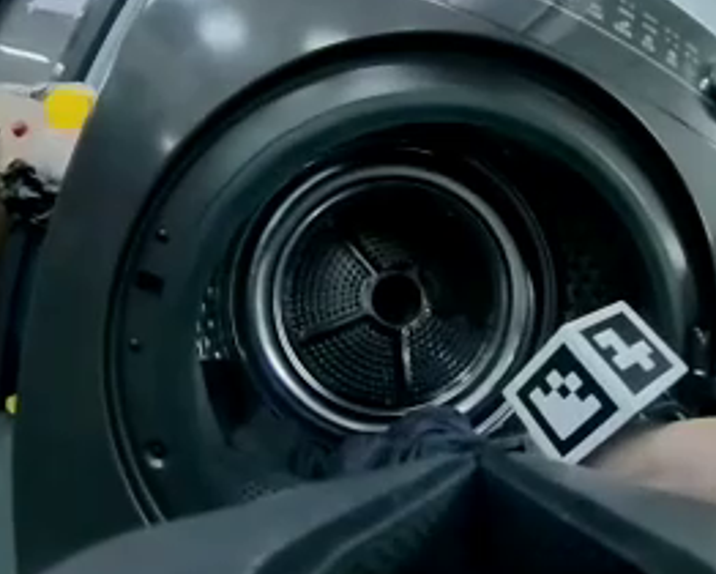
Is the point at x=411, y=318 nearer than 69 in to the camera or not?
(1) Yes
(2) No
1
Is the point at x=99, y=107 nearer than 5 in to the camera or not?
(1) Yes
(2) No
2
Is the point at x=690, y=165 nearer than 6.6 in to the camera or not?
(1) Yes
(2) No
2
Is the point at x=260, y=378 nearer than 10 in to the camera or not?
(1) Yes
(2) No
2
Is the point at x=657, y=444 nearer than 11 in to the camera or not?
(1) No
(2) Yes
2
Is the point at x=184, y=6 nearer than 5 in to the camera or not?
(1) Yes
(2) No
2
